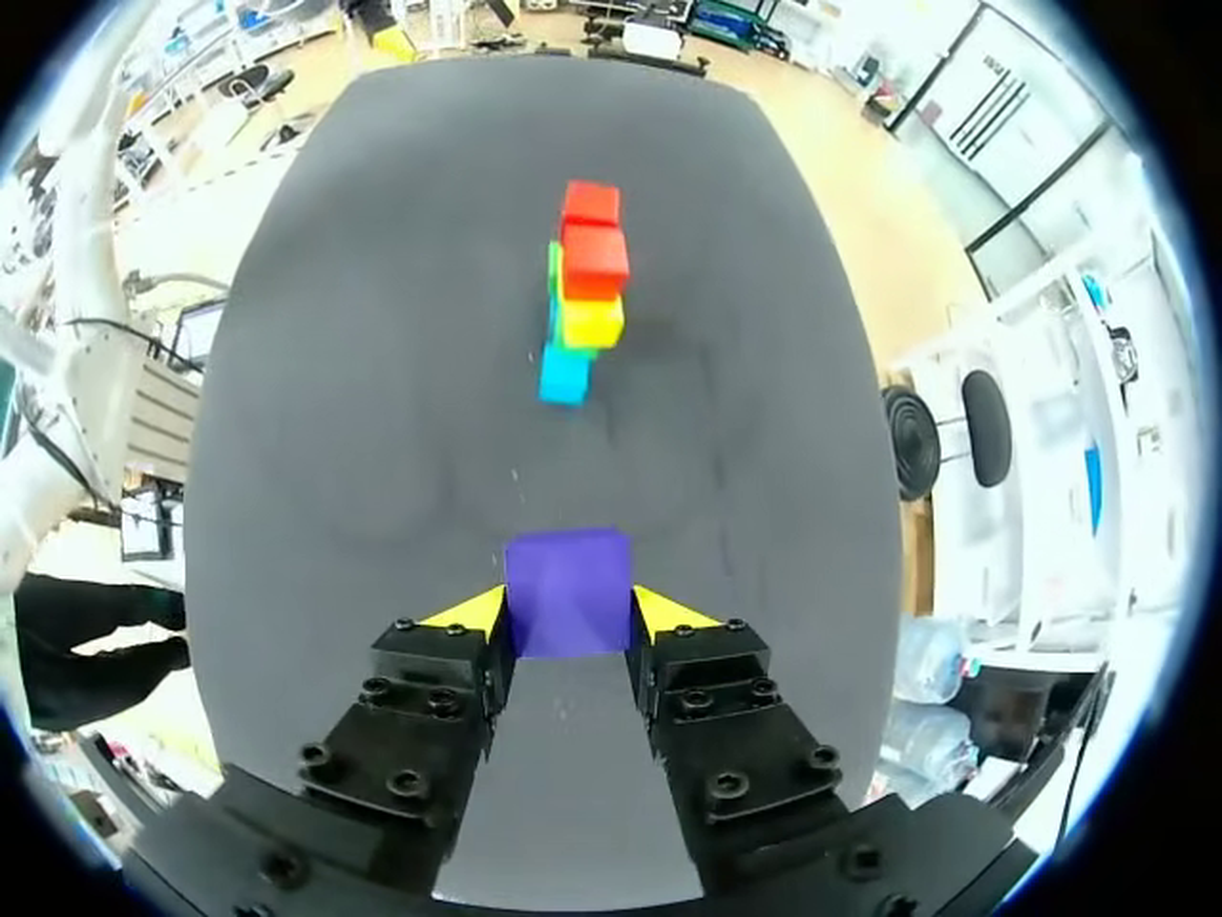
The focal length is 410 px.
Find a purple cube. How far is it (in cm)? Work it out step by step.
Pixel: (568, 579)
Endpoints: (506, 599), (630, 590)
Size in pixels = sqrt((630 - 506)^2 + (599 - 590)^2) = 124 px
Physical size ≈ 3.4 cm
Distance = focal length * physical size / size in pixels = 410 * 3.4 / 124 = 11.2 cm
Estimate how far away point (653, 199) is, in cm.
35.2
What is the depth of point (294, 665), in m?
0.216
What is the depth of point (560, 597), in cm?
10.3
